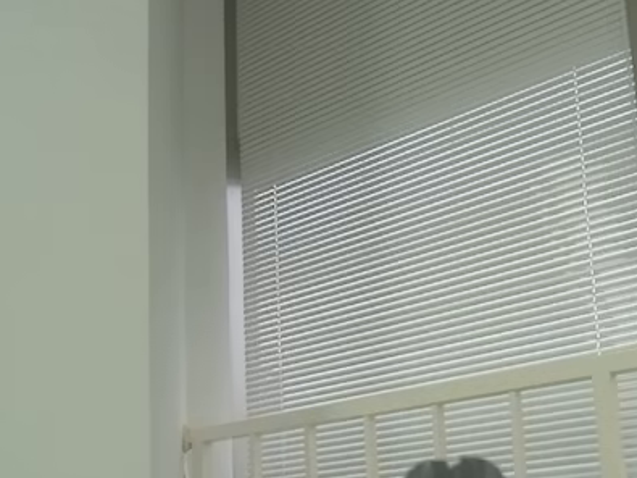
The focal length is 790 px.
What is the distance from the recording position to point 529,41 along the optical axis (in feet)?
3.254

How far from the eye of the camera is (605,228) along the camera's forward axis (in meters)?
0.859

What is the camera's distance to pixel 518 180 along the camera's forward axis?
3.131 feet

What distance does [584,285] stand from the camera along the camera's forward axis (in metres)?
0.860

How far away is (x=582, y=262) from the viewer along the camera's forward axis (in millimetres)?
866

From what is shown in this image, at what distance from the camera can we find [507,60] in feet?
3.310
